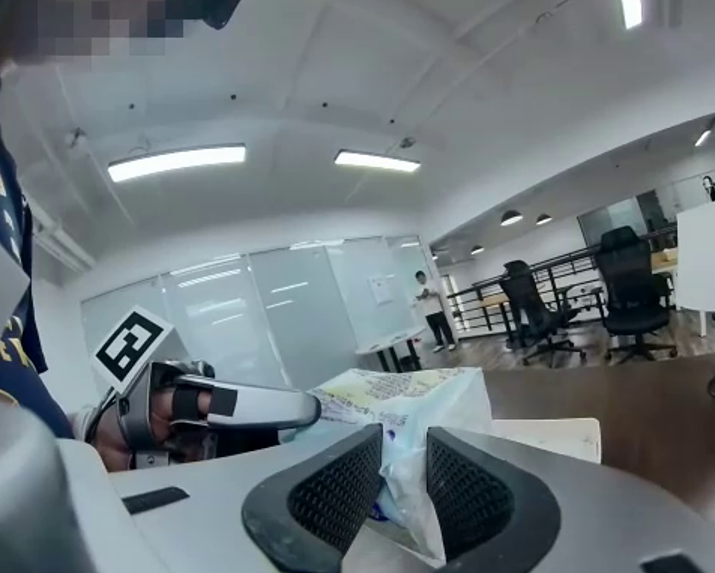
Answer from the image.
Estimate the camera's range to the point at (482, 355). Round it.
Answer:
2.9 m
the point at (475, 260) vs the point at (212, 343), which is further away
Answer:
The point at (475, 260)
Can you see whether the point at (540, 382) or the point at (260, 369) is farther from the camera?
Answer:
The point at (260, 369)
Tell me the distance from the viewpoint to the point at (511, 146). Round it.
Answer:
2.7 m
